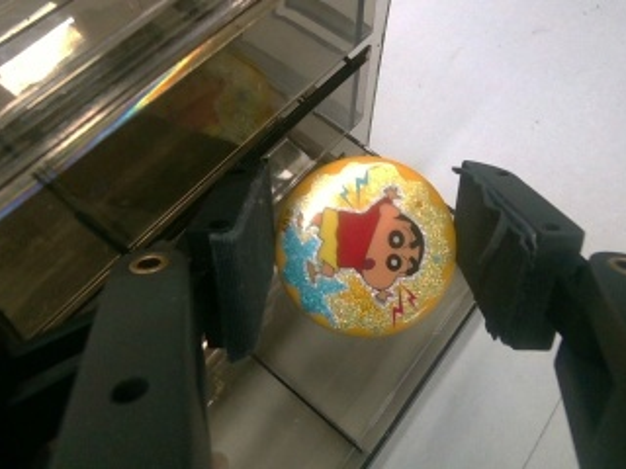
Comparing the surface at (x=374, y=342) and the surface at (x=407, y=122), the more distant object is the surface at (x=407, y=122).
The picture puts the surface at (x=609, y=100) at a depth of 18.6 cm.
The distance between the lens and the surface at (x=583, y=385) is 6.6 cm.
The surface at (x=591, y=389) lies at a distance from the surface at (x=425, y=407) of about 8.0 cm.
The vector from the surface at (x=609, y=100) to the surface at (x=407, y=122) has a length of 9.6 cm.
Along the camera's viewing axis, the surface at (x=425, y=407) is 13.7 cm out.
